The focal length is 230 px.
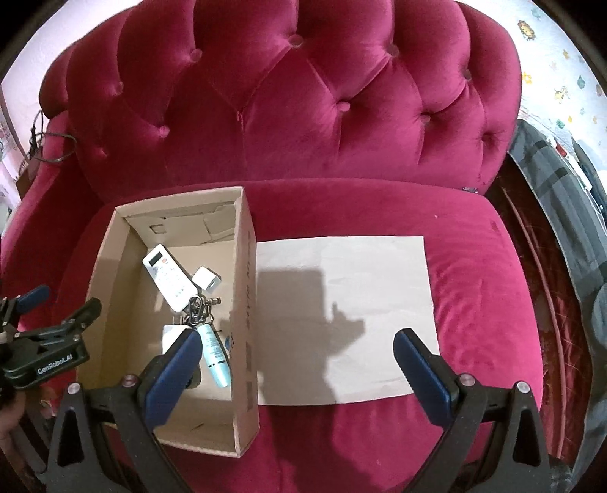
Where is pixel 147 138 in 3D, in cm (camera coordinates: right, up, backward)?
(-31.6, 25.7, -35.8)

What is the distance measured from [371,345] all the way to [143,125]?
0.57m

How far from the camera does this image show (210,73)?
28.3 centimetres

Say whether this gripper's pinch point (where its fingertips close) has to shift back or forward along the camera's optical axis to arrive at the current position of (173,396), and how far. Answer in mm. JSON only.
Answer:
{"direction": "back", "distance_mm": 57}

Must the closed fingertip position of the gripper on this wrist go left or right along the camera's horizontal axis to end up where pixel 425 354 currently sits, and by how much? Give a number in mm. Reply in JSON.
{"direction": "right", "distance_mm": 51}

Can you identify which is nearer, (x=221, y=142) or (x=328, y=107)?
(x=328, y=107)

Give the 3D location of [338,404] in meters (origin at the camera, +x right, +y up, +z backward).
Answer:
(0.050, -0.182, -0.256)

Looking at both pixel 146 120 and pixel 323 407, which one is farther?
pixel 146 120

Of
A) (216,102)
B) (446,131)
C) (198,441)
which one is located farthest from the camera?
(446,131)

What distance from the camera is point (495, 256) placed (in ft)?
1.16

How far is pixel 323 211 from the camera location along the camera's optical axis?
39.9 cm

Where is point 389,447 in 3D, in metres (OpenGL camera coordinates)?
(0.121, -0.248, -0.221)

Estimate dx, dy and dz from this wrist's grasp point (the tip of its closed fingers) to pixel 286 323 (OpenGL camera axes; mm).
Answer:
(-18, -46, -179)

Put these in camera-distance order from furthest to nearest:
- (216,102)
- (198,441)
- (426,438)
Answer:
(216,102) > (426,438) > (198,441)

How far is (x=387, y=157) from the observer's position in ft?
1.35

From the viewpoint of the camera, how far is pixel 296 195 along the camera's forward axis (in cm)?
42.1

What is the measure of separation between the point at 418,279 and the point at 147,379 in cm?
35.8

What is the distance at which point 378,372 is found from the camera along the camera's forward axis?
27.3 centimetres

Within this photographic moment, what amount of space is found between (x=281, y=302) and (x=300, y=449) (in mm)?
207

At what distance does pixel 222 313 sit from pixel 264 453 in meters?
0.20

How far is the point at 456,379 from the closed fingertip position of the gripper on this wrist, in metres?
0.09

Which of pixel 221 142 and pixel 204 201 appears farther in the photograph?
pixel 221 142

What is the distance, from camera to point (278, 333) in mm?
301

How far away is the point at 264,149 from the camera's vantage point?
0.40 metres

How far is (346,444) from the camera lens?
0.23 metres

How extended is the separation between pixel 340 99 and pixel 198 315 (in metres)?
0.42

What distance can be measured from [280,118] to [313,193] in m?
0.15
